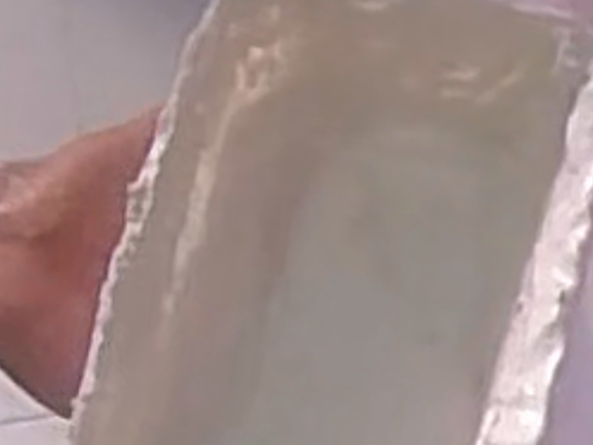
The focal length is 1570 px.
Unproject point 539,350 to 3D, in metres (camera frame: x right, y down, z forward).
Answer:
(0.065, 0.035, 0.425)

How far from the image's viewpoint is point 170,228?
0.45m

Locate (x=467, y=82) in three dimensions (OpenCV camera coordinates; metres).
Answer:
(0.053, -0.043, 0.488)

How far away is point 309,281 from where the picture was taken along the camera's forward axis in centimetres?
47.7

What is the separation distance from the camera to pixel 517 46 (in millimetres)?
466

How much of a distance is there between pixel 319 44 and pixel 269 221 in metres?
0.06

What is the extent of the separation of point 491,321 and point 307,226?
6.3cm

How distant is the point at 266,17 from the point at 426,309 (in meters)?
0.10

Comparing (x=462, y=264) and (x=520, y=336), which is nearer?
(x=520, y=336)

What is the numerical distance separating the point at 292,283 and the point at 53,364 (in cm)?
7.6

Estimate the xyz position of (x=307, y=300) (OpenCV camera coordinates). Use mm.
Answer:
(3, 24, 475)

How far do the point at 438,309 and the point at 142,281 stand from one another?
95 mm

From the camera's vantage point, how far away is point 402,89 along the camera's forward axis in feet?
1.60

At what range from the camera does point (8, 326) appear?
0.47m

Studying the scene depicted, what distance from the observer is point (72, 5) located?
2034mm

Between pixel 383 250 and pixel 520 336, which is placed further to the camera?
pixel 383 250

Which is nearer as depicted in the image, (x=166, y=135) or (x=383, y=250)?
(x=166, y=135)

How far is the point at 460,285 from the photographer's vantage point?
0.48 metres

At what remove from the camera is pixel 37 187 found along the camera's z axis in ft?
1.56

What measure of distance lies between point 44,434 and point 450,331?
1304 mm

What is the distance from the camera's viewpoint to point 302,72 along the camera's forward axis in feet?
1.60
